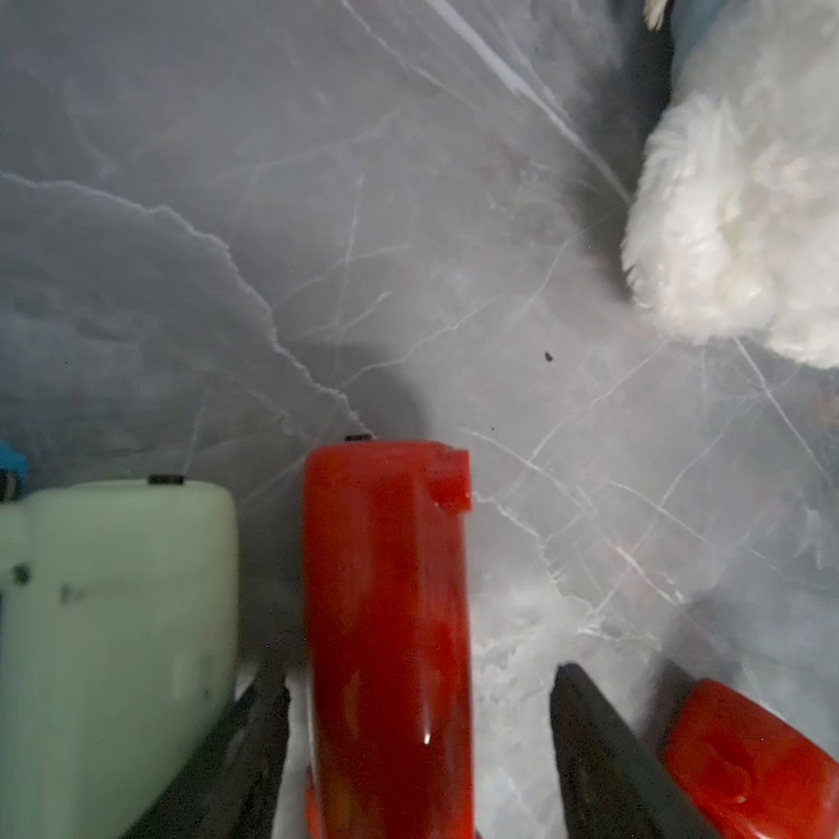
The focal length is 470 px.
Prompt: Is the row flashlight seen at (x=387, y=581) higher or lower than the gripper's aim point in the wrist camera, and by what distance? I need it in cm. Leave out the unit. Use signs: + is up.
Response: 2.3

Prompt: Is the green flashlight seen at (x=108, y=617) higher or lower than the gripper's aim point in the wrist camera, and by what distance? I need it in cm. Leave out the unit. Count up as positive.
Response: 3.2

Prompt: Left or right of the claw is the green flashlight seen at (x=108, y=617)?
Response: left

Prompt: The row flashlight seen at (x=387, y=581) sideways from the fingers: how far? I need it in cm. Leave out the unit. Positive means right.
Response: -0.8

